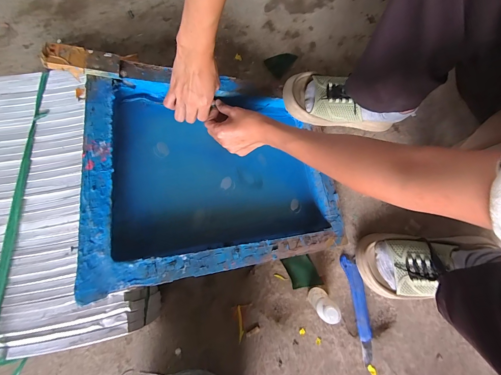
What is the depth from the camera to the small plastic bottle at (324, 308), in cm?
43.5
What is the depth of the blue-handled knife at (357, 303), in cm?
46.9
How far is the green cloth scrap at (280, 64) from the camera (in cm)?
61.7
